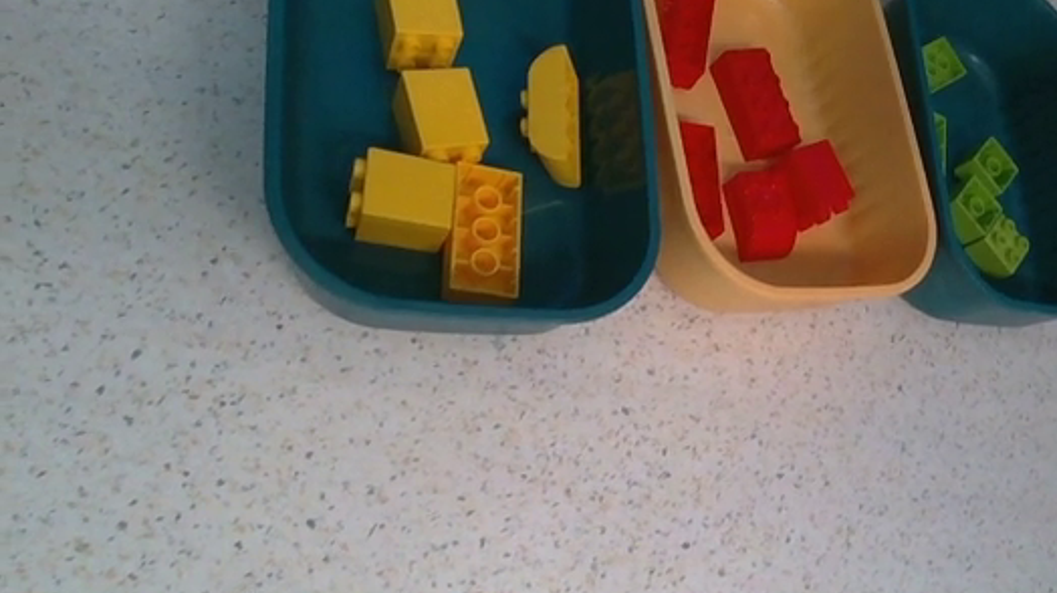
To get to the green lego at (945, 67), which way along the depth axis does the yellow lego at (420, 21) move, closer to the camera or farther from it? Farther
hey, in this photo is the green lego at (945, 67) on the left or right side of the yellow lego at (420, 21)? Right
Relative to the green lego at (945, 67), tell me if the red lego at (765, 128) is right or left in the image. Left
Quick one: the red lego at (765, 128) narrower than 66 mm? Yes
